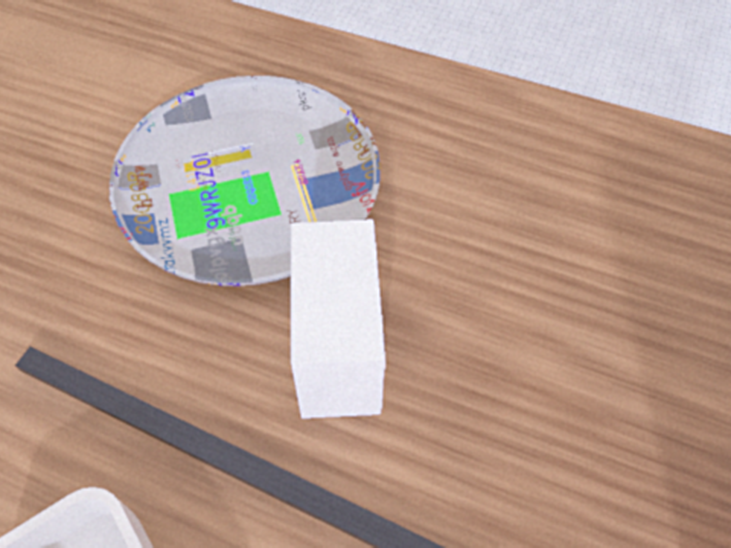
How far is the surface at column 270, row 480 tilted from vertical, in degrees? ~89°
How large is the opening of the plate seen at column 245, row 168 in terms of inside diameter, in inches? ~7 inches
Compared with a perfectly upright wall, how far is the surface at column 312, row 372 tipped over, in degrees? ~0°
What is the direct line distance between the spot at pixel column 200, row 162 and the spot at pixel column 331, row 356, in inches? ~8 inches
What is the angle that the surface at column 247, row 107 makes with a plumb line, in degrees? ~82°
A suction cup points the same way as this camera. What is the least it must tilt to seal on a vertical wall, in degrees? ~58°
